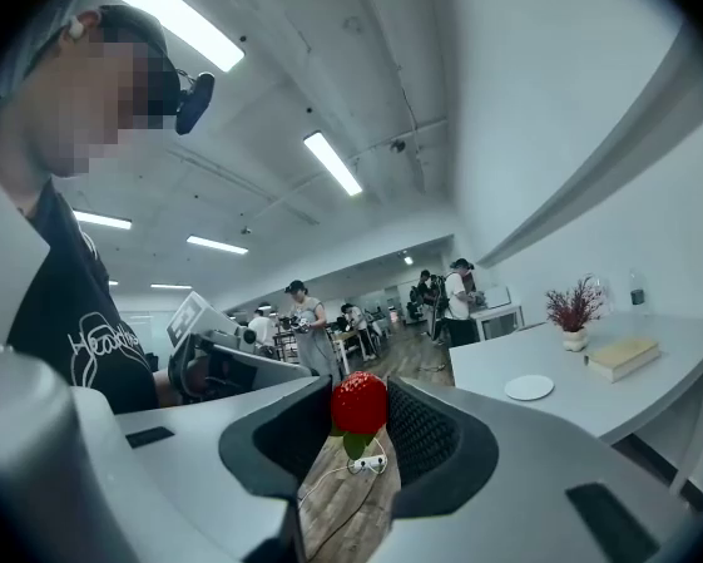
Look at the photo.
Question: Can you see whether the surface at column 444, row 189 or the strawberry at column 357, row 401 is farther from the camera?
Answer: the surface at column 444, row 189

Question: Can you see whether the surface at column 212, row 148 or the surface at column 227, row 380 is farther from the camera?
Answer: the surface at column 212, row 148

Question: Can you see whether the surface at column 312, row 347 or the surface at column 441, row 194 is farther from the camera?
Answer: the surface at column 441, row 194

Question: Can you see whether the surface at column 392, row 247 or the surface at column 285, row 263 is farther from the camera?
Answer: the surface at column 285, row 263

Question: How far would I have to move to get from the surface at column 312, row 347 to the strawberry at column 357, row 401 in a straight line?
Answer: 2.11 m

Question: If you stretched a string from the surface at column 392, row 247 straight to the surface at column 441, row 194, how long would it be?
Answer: 1.40 m

